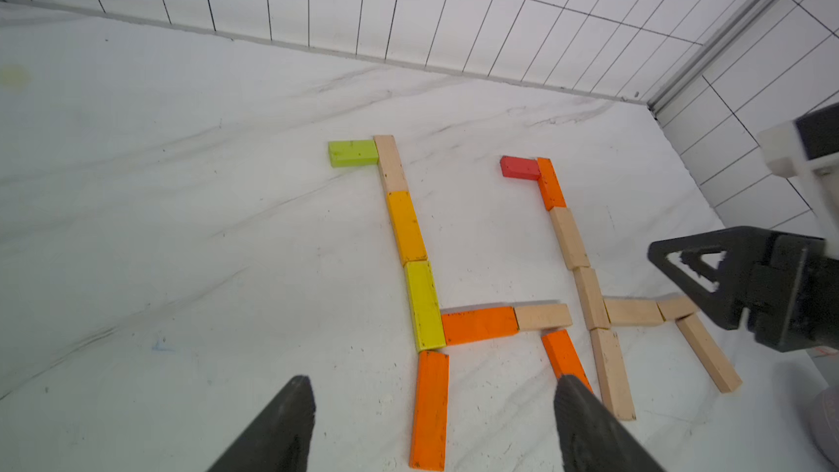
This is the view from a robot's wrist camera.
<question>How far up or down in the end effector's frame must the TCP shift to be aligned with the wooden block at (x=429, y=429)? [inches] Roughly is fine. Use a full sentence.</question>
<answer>The up/down offset of the wooden block at (x=429, y=429) from the tool axis, in the gripper frame, is 8 in down.</answer>
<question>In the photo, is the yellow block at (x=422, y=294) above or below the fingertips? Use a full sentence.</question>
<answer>In the photo, the yellow block at (x=422, y=294) is above the fingertips.</answer>
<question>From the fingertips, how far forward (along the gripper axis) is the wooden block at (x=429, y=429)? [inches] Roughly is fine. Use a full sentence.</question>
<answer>Depth-wise, along the approach, the wooden block at (x=429, y=429) lies in front of the fingers by 5 in.</answer>
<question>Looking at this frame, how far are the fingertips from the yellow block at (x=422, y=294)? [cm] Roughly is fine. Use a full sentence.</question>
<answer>Measured at the fingertips, my distance to the yellow block at (x=422, y=294) is 26 cm.</answer>
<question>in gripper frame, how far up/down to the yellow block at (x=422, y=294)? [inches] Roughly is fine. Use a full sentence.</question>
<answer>The up/down offset of the yellow block at (x=422, y=294) from the tool axis, in gripper coordinates, is 6 in down.</answer>
